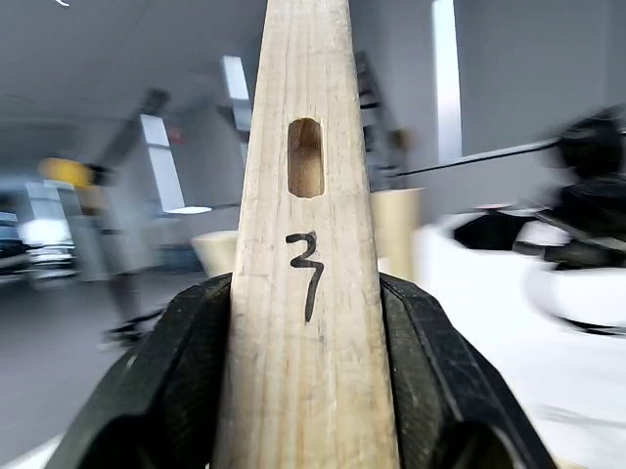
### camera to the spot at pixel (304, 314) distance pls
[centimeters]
Roughly 7.3 cm from the viewpoint.

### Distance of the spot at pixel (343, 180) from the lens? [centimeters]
I'd estimate 9.3 cm.

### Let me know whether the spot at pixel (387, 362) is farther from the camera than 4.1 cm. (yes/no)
Yes

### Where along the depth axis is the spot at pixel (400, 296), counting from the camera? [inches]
Somewhere near 2.8 in.

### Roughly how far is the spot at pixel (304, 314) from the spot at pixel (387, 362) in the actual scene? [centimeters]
Estimated: 2.3 cm.

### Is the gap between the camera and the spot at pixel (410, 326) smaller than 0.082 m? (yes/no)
Yes

